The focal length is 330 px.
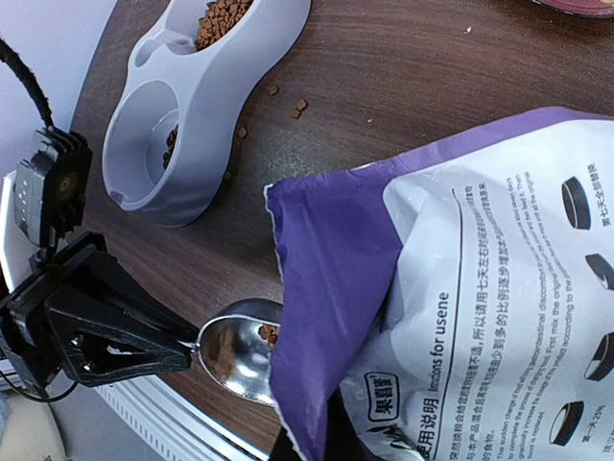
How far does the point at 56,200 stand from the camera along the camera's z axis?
11.6 centimetres

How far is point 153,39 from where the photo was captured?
0.279 meters

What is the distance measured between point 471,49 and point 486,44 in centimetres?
1.4

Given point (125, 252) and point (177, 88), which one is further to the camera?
point (125, 252)

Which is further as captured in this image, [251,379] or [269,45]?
[269,45]

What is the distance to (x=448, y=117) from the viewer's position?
211mm

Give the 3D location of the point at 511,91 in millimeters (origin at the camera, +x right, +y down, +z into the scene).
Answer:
(145, -99, 190)

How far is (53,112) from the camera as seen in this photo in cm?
42.1

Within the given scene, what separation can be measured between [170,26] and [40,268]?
27.1 cm

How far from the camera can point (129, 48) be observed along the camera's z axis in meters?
0.379

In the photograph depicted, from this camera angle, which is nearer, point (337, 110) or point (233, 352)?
point (233, 352)

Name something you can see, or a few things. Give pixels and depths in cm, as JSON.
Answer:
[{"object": "grey feeder", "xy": [145, 173], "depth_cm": 32.9}]

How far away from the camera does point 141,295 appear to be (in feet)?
0.524

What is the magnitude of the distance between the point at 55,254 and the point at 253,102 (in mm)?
208

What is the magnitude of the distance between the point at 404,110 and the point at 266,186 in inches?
5.02

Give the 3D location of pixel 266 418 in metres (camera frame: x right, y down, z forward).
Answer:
(-0.042, 0.177, 0.267)

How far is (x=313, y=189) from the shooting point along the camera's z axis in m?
0.125

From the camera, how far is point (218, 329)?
0.157 metres
